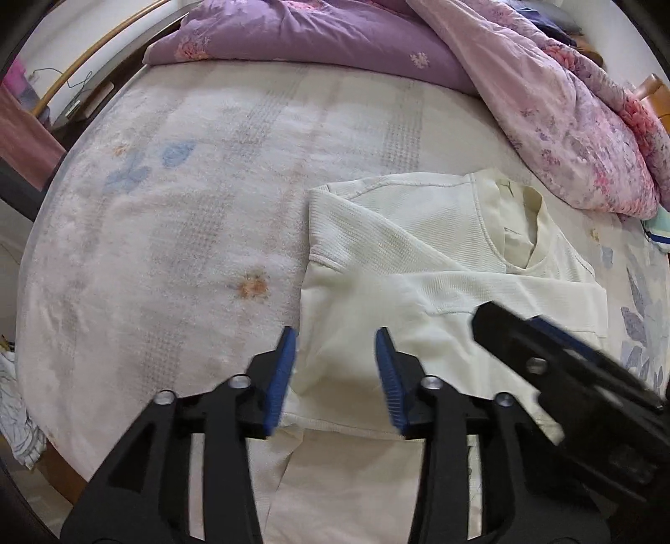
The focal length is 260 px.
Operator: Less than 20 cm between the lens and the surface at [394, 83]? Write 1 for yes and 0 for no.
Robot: 0
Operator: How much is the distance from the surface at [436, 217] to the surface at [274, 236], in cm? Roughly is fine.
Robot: I get 19 cm.
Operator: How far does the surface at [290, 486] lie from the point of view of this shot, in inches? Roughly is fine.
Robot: Estimated at 8 in.
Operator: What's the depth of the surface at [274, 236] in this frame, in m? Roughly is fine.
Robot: 0.28 m, roughly.
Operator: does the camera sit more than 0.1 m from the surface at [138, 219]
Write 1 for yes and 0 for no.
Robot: 1
